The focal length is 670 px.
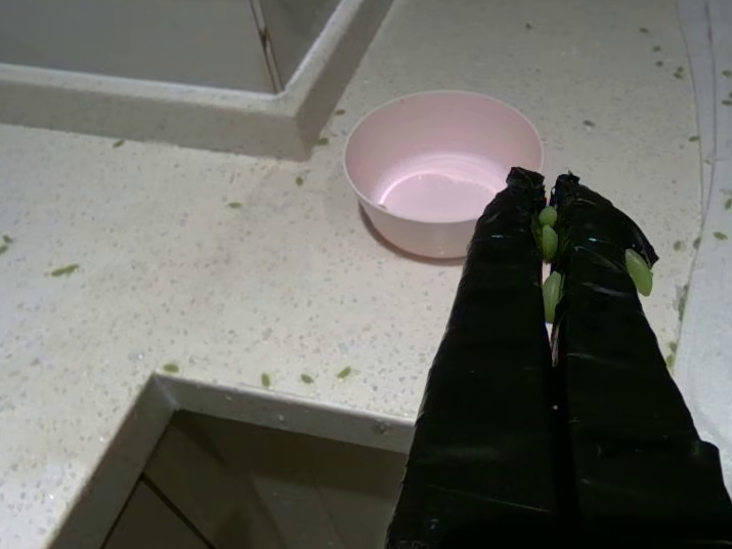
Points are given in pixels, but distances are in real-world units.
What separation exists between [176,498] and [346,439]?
0.466ft

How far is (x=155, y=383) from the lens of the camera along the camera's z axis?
0.381 m

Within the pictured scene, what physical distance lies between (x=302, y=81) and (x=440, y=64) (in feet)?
0.421

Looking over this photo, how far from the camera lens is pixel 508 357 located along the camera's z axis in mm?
92

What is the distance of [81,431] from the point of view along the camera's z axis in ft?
1.187

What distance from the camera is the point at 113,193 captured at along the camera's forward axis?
0.466 metres

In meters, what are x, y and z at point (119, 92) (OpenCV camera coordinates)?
(-0.162, -0.122, 0.471)

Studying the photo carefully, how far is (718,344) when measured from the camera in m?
0.333

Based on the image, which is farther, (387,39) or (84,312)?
(387,39)

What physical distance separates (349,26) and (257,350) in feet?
0.907

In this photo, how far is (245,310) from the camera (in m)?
0.394

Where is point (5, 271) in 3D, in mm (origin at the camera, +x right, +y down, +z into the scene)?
(-211, -2, 434)

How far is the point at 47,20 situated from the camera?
45.7 centimetres

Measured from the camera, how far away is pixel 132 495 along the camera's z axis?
40.3cm

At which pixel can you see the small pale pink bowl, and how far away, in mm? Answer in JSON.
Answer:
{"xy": [441, 170], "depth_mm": 447}

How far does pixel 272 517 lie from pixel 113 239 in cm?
25.2
